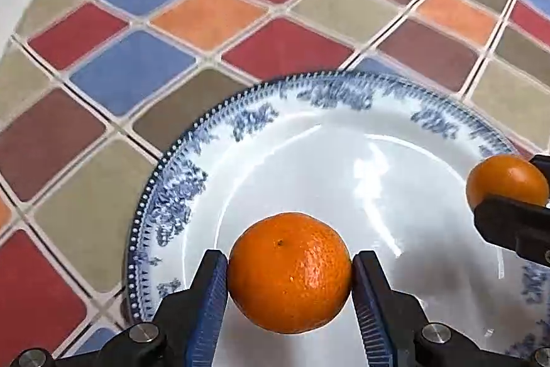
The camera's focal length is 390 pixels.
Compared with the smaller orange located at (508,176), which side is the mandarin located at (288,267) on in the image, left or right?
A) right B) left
B

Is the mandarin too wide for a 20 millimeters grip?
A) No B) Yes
B

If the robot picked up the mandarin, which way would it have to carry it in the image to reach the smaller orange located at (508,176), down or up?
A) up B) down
A

